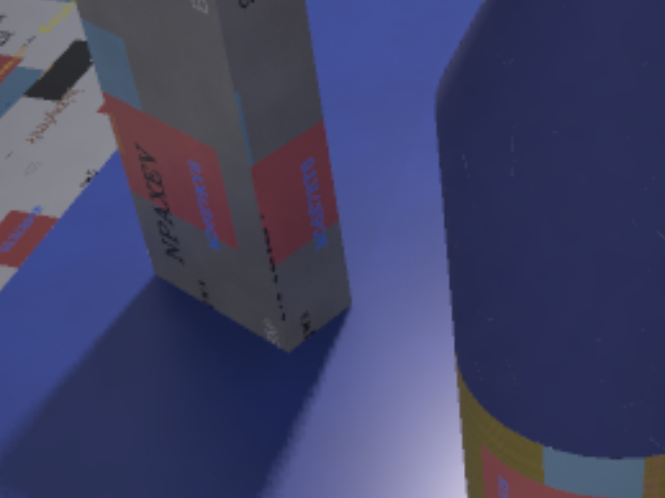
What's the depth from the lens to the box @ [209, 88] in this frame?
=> 524 mm
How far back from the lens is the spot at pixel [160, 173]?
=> 589 mm
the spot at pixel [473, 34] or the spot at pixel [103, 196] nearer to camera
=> the spot at pixel [473, 34]
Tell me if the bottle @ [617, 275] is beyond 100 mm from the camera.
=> yes
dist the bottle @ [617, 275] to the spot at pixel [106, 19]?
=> 313 mm
